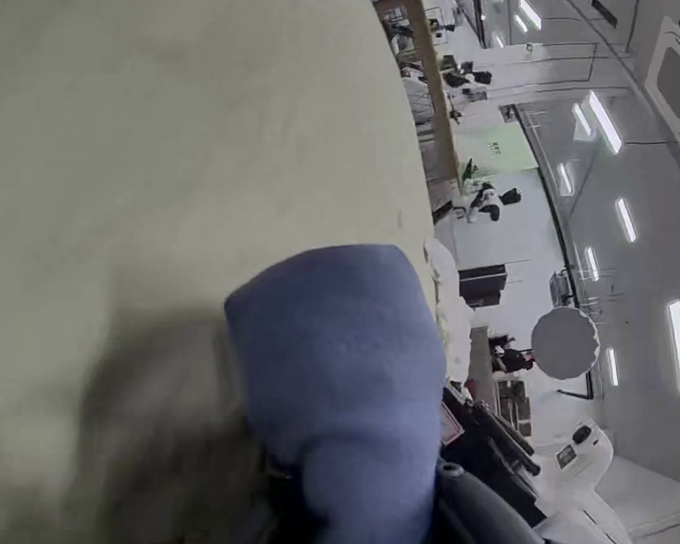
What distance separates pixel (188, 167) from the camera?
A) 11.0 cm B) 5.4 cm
A
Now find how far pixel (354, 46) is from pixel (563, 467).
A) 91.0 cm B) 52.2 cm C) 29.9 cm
B
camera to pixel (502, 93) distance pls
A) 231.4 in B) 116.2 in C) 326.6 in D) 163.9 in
A
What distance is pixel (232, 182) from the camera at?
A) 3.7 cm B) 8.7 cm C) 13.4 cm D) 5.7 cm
C
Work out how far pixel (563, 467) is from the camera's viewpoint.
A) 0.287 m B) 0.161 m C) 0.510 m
B
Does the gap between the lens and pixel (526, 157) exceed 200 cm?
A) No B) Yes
B
